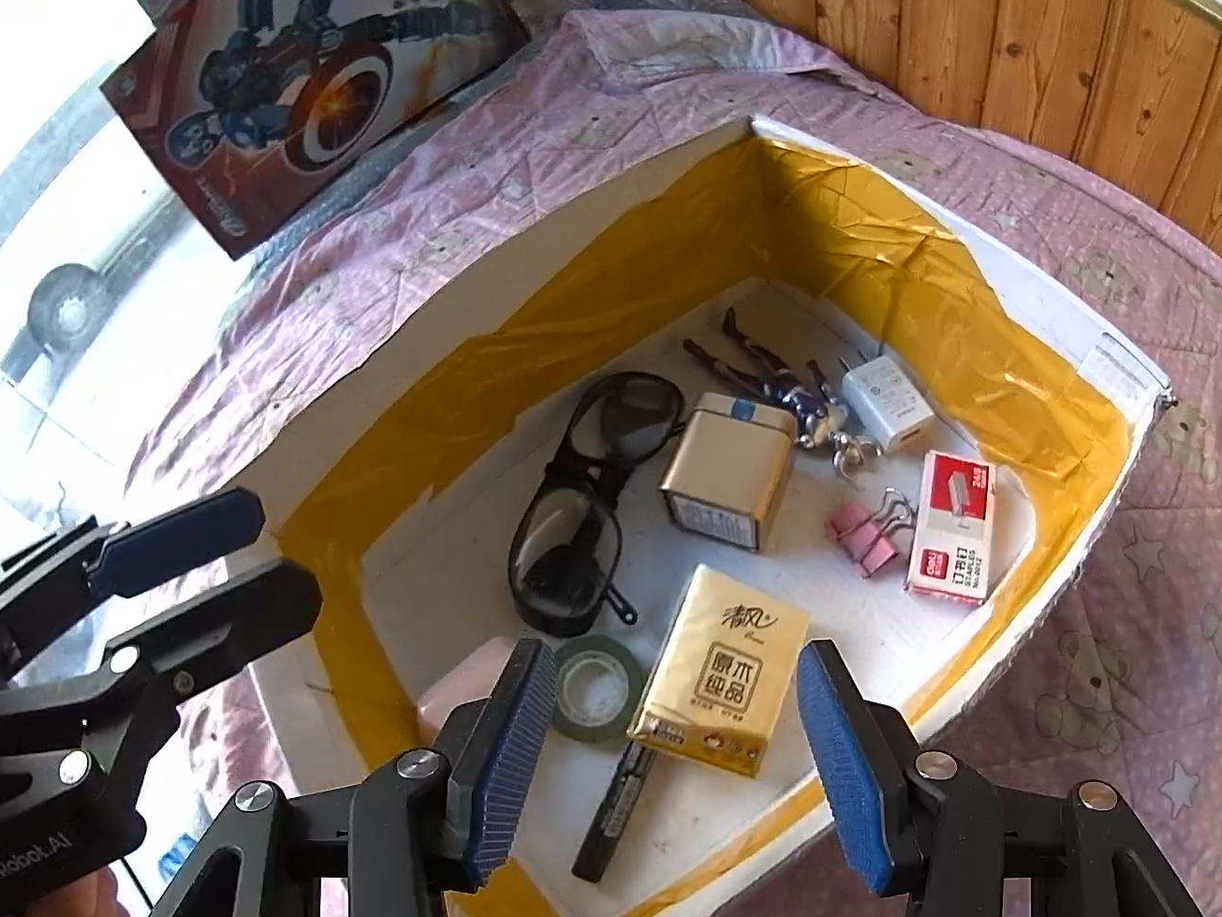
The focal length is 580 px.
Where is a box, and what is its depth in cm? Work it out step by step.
Position in the image: (721, 678)
Edge pixels: (691, 757), (756, 589)
Apparent span = sqrt((756 - 691)**2 + (757 - 589)**2) = 180 px
True span ~ 7.1 cm
Depth = focal length * true span / apparent span = 580 * 7.1 / 180 = 22.9 cm
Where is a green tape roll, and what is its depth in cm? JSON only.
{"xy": [601, 683], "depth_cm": 25.3}
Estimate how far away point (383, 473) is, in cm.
24.8
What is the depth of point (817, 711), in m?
0.103
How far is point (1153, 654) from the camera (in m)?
0.209
